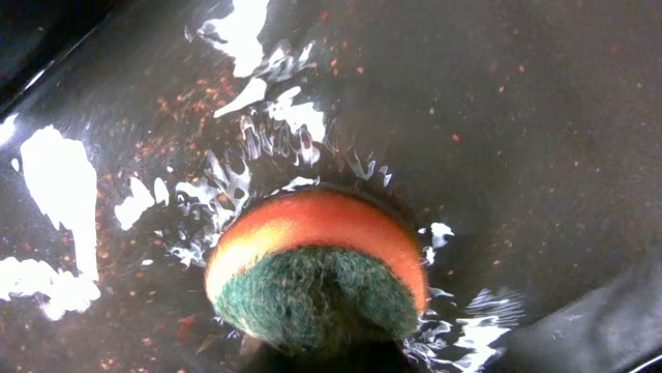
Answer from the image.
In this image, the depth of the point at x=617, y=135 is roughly 3.6 inches.
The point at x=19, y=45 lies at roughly 2.8 inches from the camera.
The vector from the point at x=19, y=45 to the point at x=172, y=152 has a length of 1.5 inches.
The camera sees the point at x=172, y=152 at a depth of 3.2 inches.
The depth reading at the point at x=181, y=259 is 3.5 inches.
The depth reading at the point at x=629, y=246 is 3.8 inches.
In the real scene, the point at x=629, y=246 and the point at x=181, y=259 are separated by 5.0 inches, point to point.
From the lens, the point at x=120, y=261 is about 3.5 inches away.
